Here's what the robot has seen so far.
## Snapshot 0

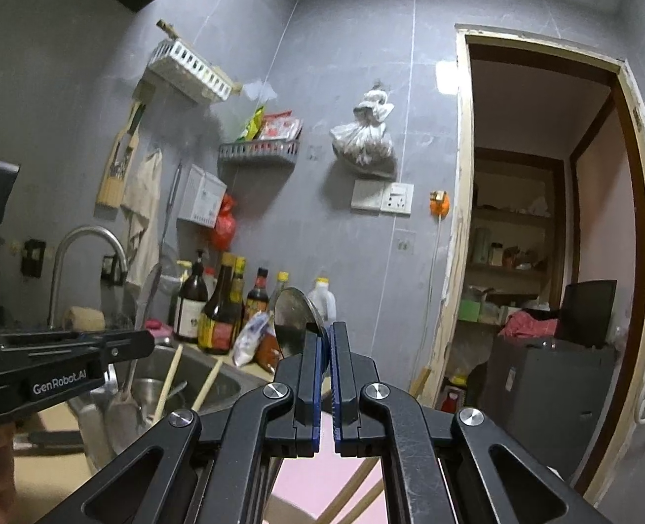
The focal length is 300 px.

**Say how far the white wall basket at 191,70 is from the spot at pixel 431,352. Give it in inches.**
about 37.7 inches

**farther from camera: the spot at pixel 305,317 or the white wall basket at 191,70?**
the white wall basket at 191,70

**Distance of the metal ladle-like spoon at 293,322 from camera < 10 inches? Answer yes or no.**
yes

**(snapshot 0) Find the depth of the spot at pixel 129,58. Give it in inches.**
about 20.9 inches

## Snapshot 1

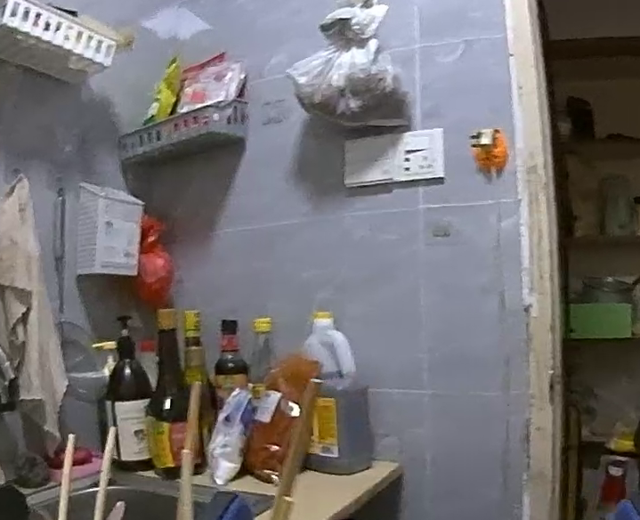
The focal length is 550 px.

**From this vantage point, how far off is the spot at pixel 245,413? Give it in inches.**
about 32.1 inches

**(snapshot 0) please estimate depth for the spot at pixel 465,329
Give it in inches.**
about 71.3 inches

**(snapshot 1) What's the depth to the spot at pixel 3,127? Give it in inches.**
about 31.7 inches

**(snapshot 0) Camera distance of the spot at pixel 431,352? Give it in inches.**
about 28.6 inches

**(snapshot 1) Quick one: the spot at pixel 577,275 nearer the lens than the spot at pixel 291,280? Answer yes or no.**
no

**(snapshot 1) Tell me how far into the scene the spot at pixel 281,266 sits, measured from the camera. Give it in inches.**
about 38.5 inches

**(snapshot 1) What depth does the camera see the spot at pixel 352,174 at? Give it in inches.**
about 36.4 inches

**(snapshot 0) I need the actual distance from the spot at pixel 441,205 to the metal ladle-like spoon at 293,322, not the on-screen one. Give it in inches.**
about 28.2 inches

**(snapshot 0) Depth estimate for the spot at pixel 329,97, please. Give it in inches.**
about 36.5 inches

